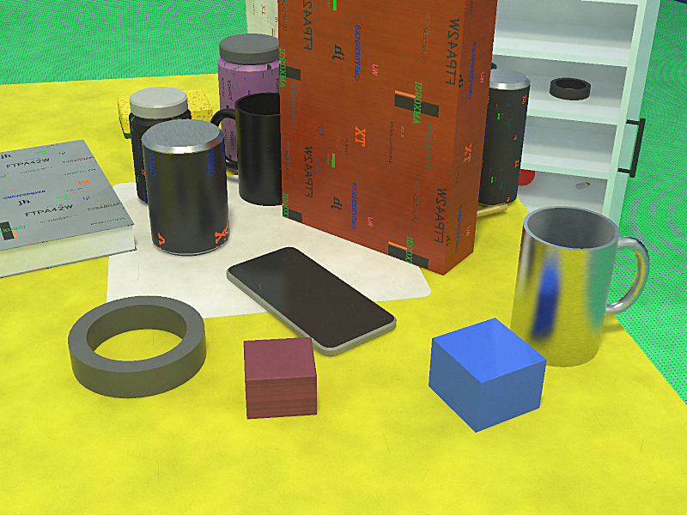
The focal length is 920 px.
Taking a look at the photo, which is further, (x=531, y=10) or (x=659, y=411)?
(x=531, y=10)

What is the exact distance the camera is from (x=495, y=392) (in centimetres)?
63.8

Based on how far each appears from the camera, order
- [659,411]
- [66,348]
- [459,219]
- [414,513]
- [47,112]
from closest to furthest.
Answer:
[414,513]
[659,411]
[66,348]
[459,219]
[47,112]

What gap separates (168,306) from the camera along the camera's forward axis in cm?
73.8

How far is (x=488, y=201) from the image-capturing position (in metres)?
0.945

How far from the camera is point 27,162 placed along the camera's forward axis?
0.965m

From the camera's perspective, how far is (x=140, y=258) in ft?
2.792

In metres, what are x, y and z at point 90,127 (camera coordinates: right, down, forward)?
(-0.310, -0.160, 1.127)

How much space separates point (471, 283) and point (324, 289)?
134 mm

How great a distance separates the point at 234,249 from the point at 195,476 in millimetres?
303

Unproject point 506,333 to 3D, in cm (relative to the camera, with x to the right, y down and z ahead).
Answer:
(12.0, 5.6, 67.6)

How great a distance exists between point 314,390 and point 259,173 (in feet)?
1.110

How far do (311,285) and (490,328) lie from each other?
0.183m

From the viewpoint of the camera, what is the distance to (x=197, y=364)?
699mm

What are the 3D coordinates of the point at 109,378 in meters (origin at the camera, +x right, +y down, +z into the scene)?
(-0.170, 0.088, 0.667)

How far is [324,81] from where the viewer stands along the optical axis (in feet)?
2.699

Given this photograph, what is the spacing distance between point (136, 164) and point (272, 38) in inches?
7.90

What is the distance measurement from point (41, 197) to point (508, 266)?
17.88 inches

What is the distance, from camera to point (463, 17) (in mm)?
713

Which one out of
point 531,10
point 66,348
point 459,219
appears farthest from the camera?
point 531,10

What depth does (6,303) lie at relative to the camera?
78.4cm

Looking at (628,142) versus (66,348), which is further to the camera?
(628,142)
